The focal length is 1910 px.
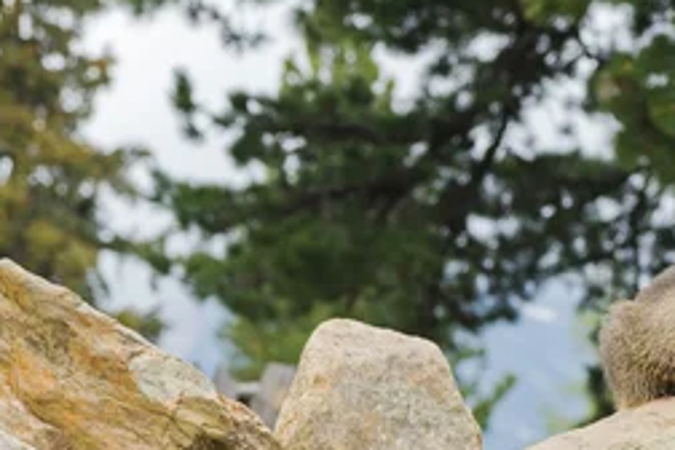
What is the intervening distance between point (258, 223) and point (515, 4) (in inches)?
112

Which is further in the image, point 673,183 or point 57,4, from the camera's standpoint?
point 57,4

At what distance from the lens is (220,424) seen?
7148 mm

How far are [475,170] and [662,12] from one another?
3.02 m

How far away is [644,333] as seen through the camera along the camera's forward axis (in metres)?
7.42

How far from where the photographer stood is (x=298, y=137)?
15988 mm

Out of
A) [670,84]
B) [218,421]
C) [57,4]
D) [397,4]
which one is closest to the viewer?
[218,421]

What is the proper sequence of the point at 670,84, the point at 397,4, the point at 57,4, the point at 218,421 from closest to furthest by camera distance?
the point at 218,421 < the point at 670,84 < the point at 397,4 < the point at 57,4

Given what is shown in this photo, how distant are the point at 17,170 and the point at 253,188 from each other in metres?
8.12

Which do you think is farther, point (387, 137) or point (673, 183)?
point (387, 137)

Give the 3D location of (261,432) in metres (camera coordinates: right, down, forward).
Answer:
(-0.29, 0.79, 7.23)

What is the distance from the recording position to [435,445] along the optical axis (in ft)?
24.3

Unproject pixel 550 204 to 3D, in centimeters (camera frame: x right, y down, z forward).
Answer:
(185, -17, 1652)

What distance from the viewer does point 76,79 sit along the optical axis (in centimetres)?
2383

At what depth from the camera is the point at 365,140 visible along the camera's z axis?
16.0 meters

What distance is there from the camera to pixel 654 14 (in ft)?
45.3

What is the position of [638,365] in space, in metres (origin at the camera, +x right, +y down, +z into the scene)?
(1.19, 0.55, 7.46)

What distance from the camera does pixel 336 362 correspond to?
755cm

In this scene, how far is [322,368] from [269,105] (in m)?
8.46

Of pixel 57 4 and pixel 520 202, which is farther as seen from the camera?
pixel 57 4

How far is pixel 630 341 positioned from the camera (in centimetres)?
745

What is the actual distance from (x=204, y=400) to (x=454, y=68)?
950 cm

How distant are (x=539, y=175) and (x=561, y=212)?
443 mm
